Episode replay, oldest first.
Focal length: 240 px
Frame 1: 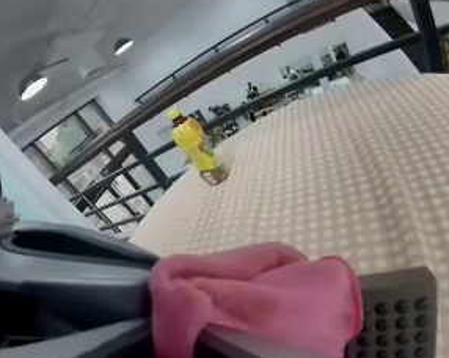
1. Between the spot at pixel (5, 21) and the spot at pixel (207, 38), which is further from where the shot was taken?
the spot at pixel (207, 38)
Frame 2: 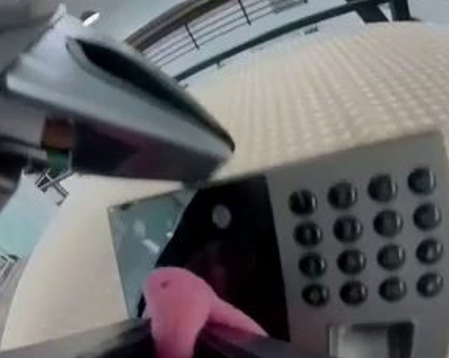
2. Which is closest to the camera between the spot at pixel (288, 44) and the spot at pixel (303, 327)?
the spot at pixel (303, 327)
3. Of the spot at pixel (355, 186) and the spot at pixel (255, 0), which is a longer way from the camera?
the spot at pixel (255, 0)
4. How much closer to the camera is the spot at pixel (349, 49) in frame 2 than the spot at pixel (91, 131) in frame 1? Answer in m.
5.44 metres
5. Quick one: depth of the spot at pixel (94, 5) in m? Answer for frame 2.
4.54 metres
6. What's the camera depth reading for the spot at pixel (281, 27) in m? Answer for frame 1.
0.77 metres
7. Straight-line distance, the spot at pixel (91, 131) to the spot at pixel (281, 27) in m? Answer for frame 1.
6.44 metres
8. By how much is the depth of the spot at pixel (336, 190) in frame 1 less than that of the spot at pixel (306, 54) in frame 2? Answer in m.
0.11 metres
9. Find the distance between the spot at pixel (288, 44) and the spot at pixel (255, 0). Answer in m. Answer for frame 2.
6.22 metres
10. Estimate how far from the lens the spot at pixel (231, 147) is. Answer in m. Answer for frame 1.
0.74 metres
